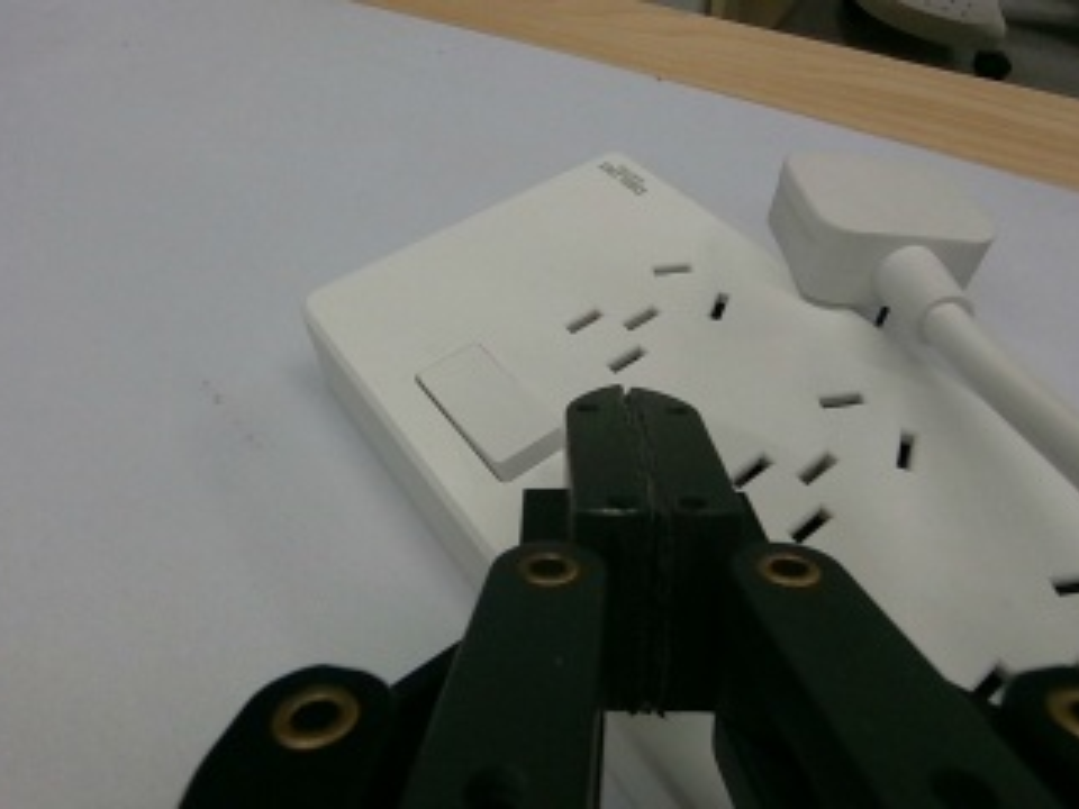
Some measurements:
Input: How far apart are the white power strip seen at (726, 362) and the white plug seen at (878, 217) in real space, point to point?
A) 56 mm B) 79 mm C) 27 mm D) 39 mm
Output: D)
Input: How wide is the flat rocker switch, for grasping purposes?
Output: 13 mm.
